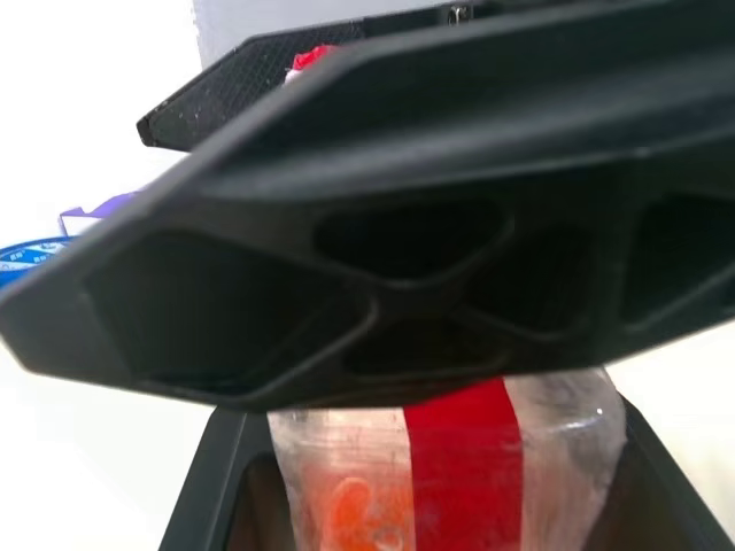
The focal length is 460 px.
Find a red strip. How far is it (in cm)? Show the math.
Pixel: (463, 433)
Edge pixels: (412, 473), (522, 463)
Size in the image = √((522 - 412)² + (473 - 463)²) = 110 px
Real size ≈ 1.4 cm
Depth = focal length × real size / size in the image = 460 × 1.4 / 110 = 5.9 cm
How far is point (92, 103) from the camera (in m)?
0.583
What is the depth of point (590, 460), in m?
0.060
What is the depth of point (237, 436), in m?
0.064
